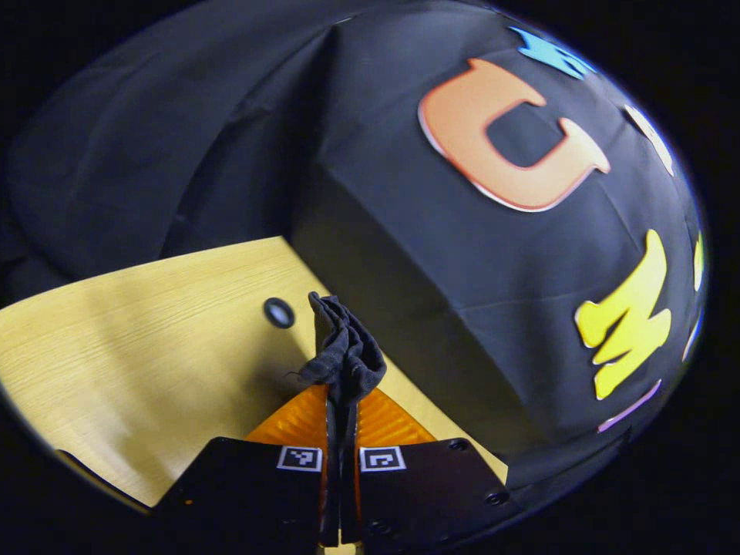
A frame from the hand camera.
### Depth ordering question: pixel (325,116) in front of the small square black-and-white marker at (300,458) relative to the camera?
no

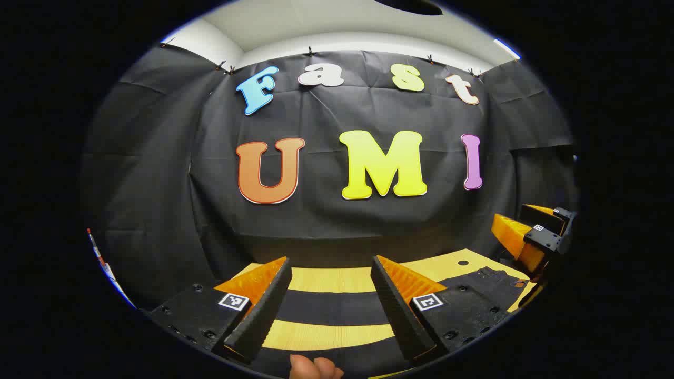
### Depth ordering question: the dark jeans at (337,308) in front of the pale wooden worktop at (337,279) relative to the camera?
yes

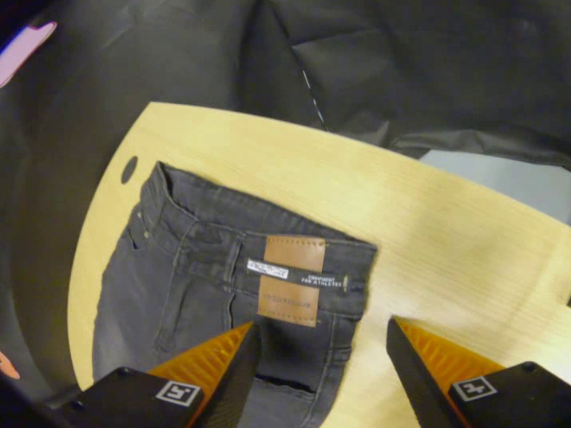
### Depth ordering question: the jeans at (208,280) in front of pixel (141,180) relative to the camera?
yes

